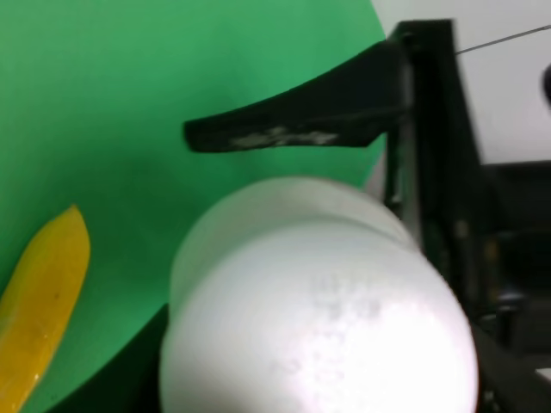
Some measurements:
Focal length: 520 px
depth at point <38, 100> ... 29.7 centimeters.
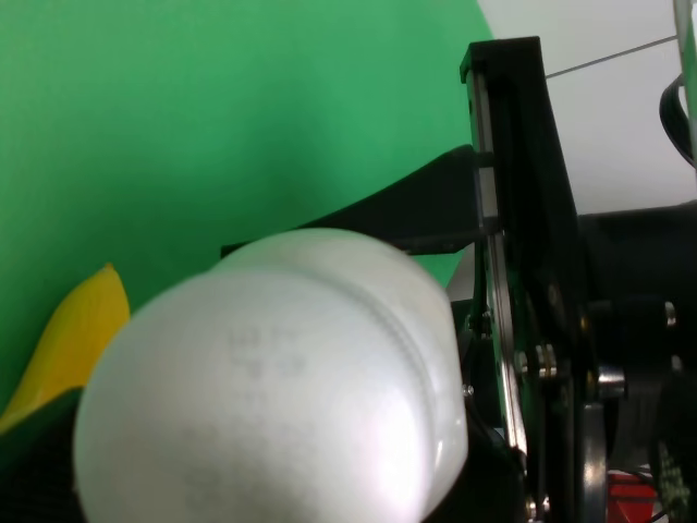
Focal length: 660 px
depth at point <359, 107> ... 45.6 centimeters.
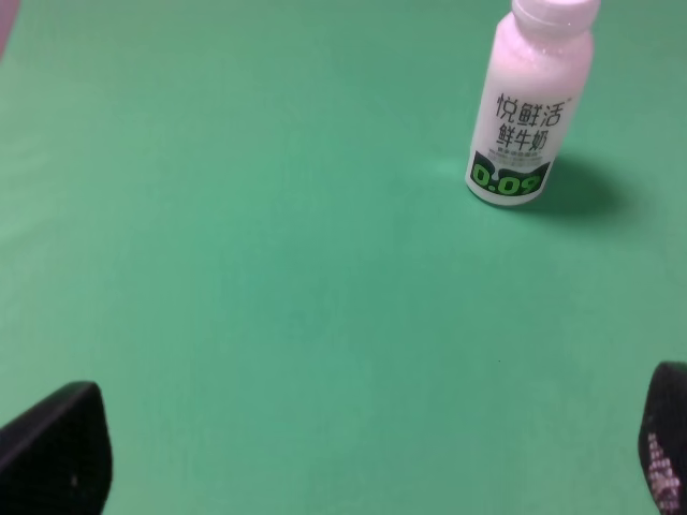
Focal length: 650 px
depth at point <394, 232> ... 40.6 centimeters.
